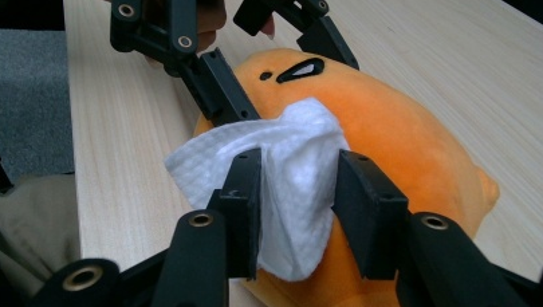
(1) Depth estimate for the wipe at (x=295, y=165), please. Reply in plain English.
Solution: Relative to the camera, the wipe at (x=295, y=165) sits at a depth of 8.8 cm.
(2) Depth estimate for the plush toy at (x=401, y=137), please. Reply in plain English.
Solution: Relative to the camera, the plush toy at (x=401, y=137) sits at a depth of 10.7 cm.
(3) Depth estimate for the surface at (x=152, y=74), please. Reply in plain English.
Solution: Relative to the camera, the surface at (x=152, y=74) sits at a depth of 25.2 cm.
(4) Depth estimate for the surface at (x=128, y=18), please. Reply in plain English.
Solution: Relative to the camera, the surface at (x=128, y=18) sits at a depth of 10.9 cm.
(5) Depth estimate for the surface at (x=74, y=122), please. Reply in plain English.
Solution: Relative to the camera, the surface at (x=74, y=122) sits at a depth of 21.1 cm.
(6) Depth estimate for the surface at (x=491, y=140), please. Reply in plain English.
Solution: Relative to the camera, the surface at (x=491, y=140) sits at a depth of 25.6 cm.
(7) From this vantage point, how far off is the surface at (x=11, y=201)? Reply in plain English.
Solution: The depth of the surface at (x=11, y=201) is 24.1 cm.
